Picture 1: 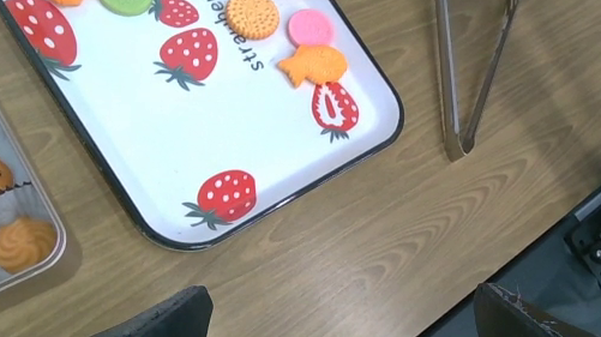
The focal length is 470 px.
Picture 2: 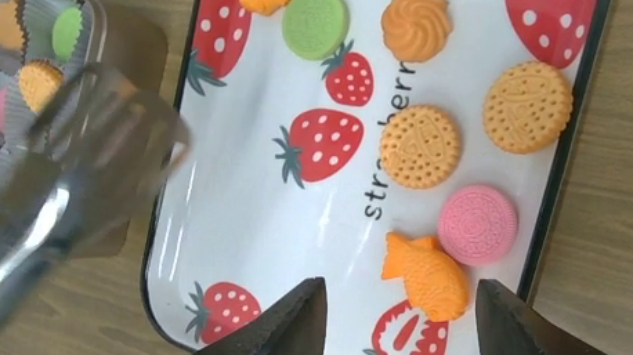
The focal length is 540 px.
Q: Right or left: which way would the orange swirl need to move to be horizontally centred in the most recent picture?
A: left
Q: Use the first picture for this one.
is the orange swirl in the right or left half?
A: left
